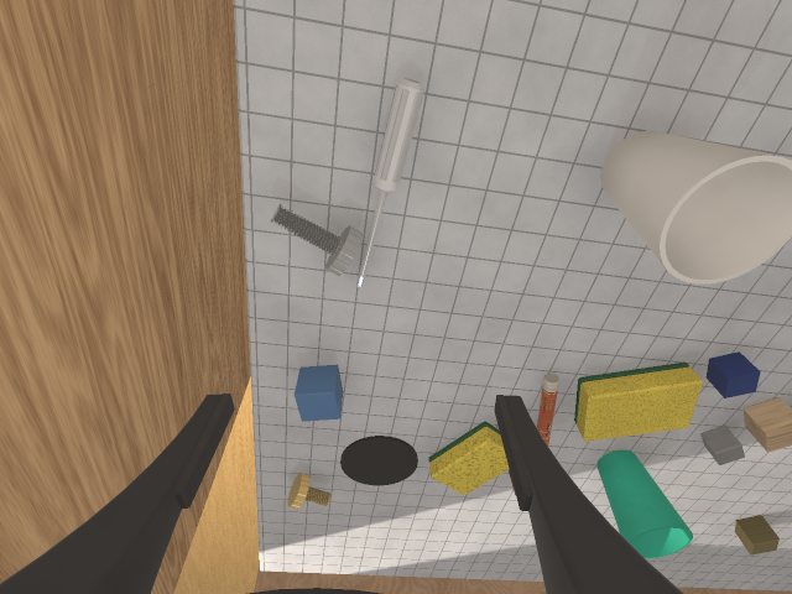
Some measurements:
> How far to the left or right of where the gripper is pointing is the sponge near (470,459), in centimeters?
right: 8.9
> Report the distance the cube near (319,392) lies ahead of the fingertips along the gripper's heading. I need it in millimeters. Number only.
198
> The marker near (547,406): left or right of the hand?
right
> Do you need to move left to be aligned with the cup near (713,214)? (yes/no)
no
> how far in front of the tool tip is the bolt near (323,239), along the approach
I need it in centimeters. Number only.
20.1
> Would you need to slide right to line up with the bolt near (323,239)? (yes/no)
no
